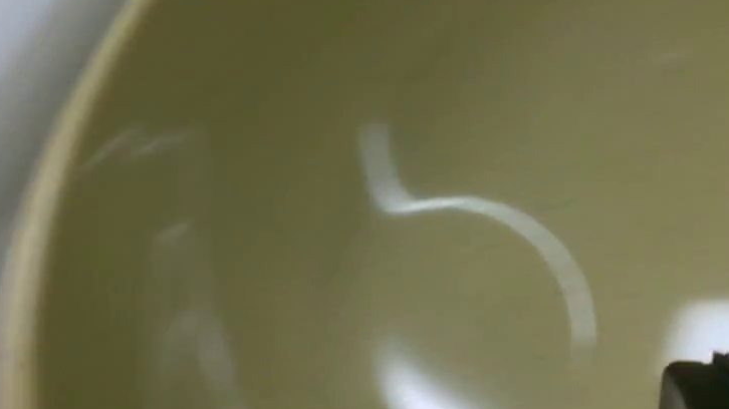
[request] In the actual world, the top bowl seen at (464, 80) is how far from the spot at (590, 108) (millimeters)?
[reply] 39 mm
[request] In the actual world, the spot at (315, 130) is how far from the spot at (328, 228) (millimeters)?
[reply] 29 mm
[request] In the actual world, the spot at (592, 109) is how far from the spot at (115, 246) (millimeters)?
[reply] 144 mm
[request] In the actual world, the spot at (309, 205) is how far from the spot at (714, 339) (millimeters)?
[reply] 121 mm
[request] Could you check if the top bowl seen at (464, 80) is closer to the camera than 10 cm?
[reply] no
